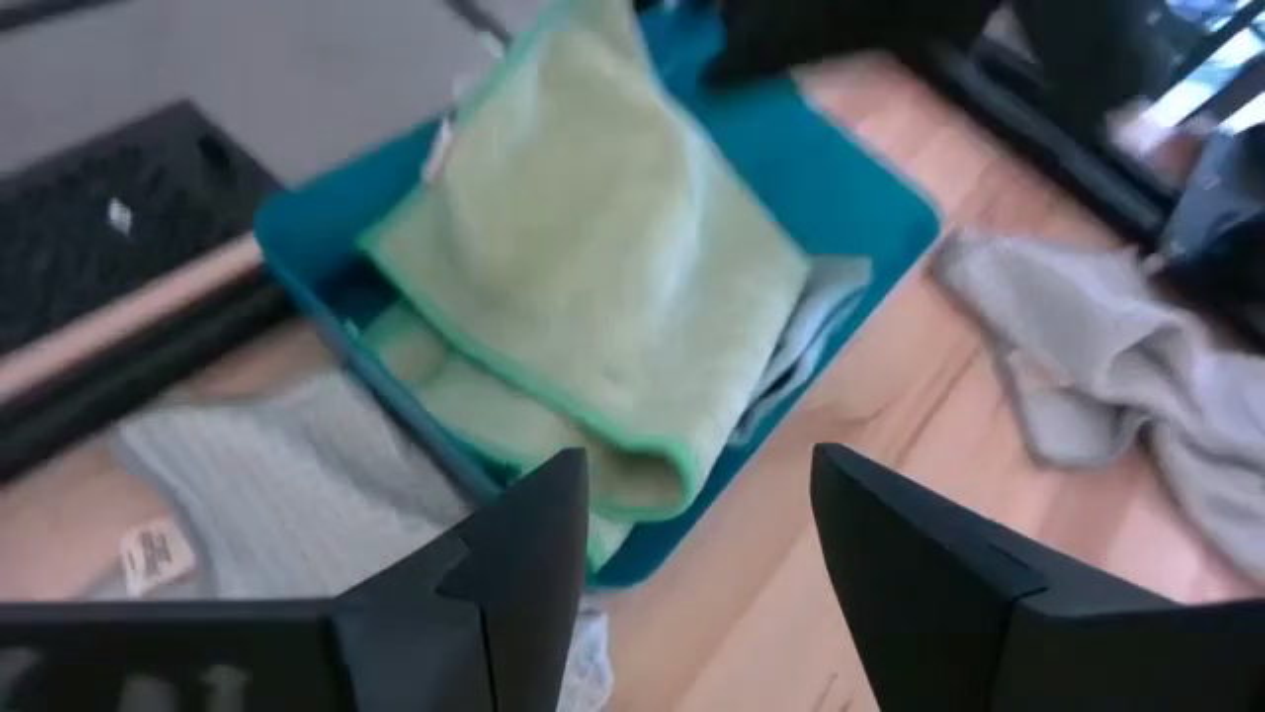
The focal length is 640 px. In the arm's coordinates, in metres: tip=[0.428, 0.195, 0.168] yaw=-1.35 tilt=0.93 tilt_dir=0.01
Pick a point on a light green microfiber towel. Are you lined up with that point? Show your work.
Light green microfiber towel: pixel (576, 279)
Spot straight below the gripper: (550, 630)
Error right in the picture ≈ -0.010 m, after correcting for the viewing angle (in raw pixels, the point is right of the landing spot)
Error up in the picture ≈ 0.116 m
Picture right, in the arm's axes = (cos(yaw), sin(yaw)) = (cos(-1.35), sin(-1.35)) = (0.219, -0.976)
Picture up, in the arm's axes = (-sin(yaw), cos(yaw)) = (0.976, 0.219)
Move = error right · picture right + error up · picture up = -0.010 · (0.219, -0.976) + 0.116 · (0.976, 0.219) = (0.111, 0.035) m
New position = tip + move = (0.428, 0.195) + (0.111, 0.035) = (0.539, 0.230) m
Distance to move = √(0.111² + 0.035²) = 0.116 m
Lined up (within 0.02 m)? 0.116 ≥ 0.02, so no
